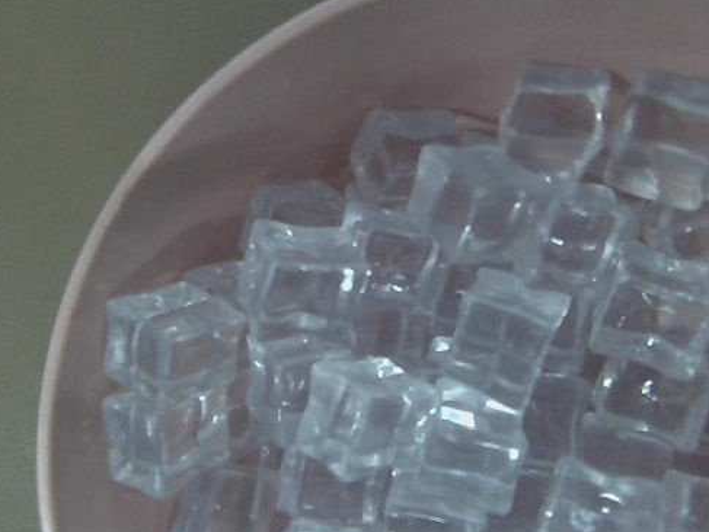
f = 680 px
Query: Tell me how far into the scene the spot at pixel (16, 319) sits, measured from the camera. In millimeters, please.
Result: 255 millimeters
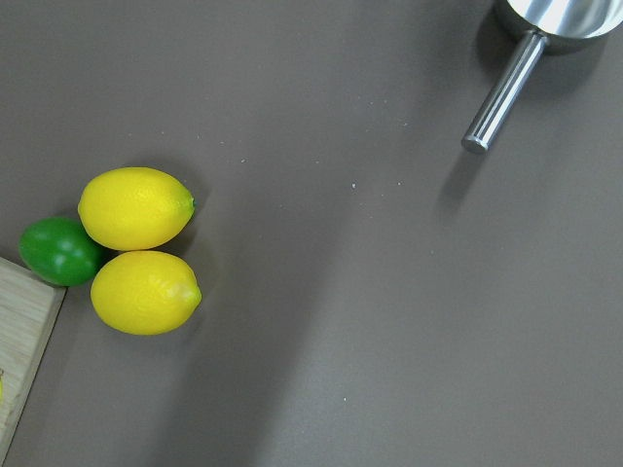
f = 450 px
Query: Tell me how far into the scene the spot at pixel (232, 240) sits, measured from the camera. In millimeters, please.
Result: 386 millimeters
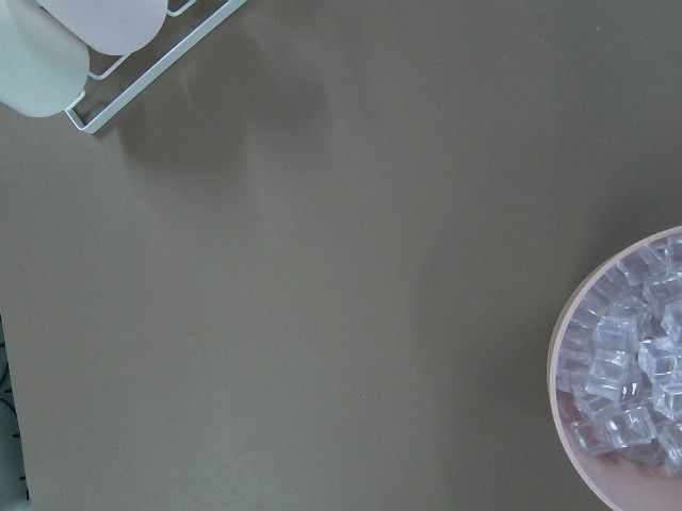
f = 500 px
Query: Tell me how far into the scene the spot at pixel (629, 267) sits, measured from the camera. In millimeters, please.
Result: 315 millimeters
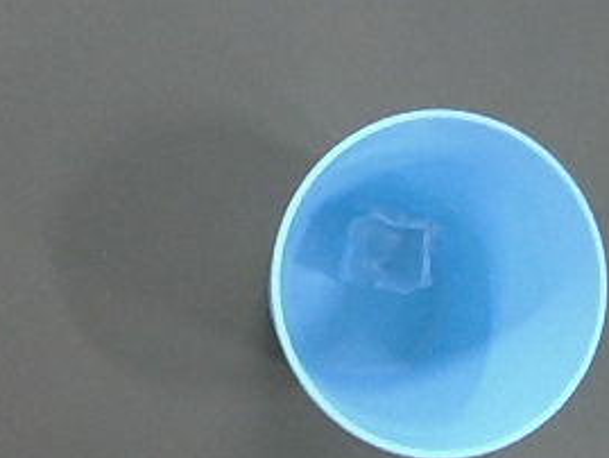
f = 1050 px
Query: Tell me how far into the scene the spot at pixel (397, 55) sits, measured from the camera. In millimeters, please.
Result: 319 millimeters
